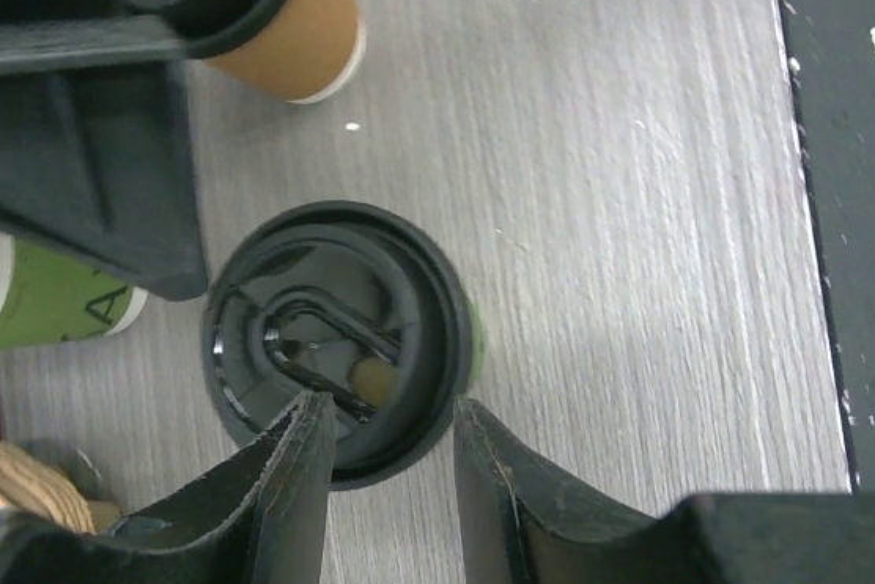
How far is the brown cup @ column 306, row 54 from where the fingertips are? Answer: 7.2 inches
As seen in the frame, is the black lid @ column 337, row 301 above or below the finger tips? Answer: above
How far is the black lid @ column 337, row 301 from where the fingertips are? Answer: 1.7 inches
